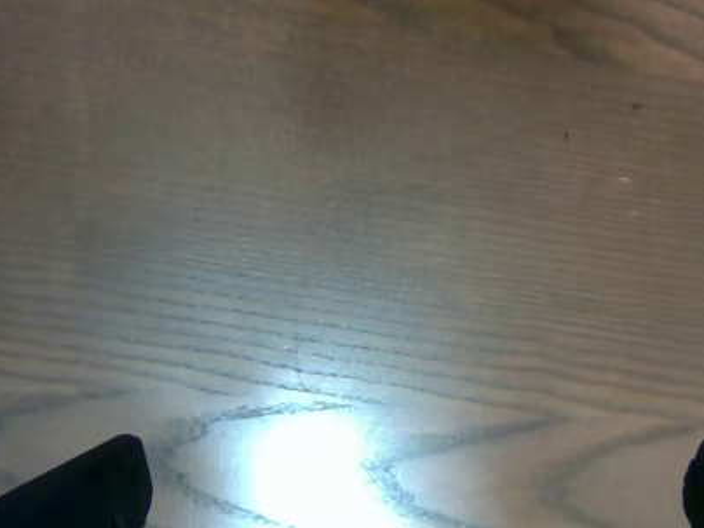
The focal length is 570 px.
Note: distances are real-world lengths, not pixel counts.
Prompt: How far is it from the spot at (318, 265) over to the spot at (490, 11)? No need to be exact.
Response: 14 centimetres.

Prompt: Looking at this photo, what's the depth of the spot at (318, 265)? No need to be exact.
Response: 27 centimetres.

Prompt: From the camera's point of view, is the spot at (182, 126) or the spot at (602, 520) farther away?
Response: The spot at (602, 520).

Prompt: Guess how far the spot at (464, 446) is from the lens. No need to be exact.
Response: 29 centimetres.

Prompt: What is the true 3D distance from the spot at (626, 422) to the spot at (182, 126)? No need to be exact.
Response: 27 centimetres.

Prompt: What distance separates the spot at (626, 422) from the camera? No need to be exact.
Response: 29 centimetres.

